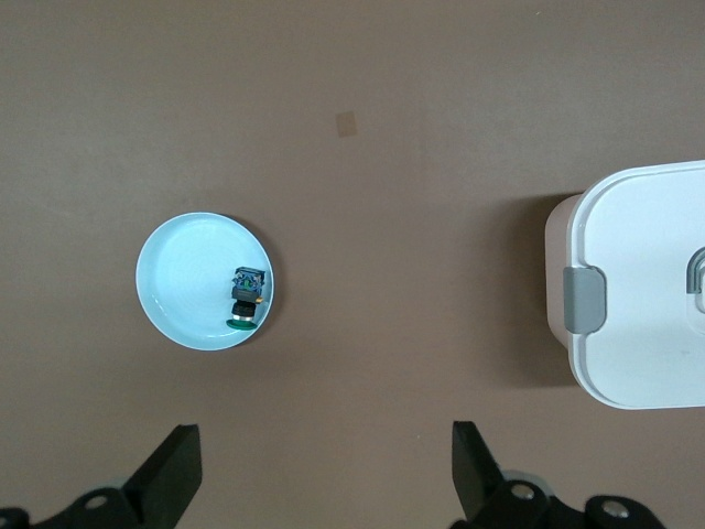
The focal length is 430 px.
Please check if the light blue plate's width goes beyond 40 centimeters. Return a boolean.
False
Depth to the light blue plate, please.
57.1 centimeters.
